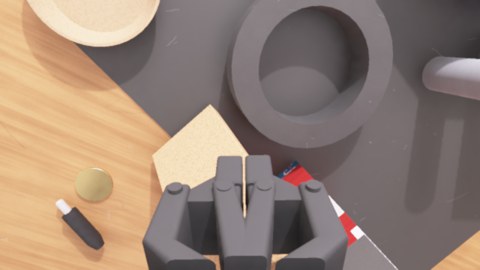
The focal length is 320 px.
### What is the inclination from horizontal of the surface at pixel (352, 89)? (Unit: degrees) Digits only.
90

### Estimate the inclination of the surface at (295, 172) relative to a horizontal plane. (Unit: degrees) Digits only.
90

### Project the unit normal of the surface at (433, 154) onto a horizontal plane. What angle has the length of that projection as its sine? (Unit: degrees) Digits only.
0

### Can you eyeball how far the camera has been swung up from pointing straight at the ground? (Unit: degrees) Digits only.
20

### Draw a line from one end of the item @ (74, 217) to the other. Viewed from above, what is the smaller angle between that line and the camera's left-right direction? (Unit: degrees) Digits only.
60

